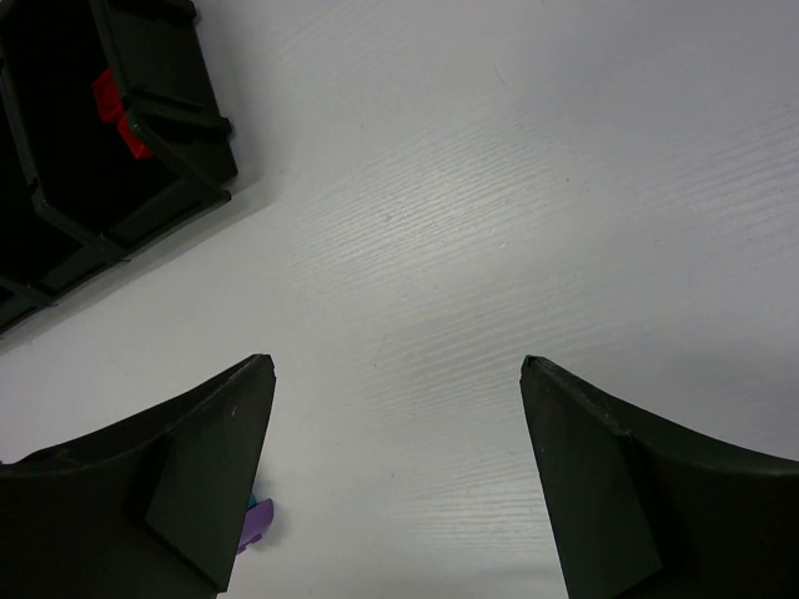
Moving the red lego seen at (110, 106) away from the photo's centre by pushing: which side is the pusher on, left or right?
=> Right.
If an object at the centre and the red lego seen at (110, 106) were listed from left to right, would the red lego seen at (110, 106) be listed after or before the centre object?
=> Before.
To tow the end container seen at (187, 137) toward the nearer side edge of the picture, do you pull it left?
=> Yes.
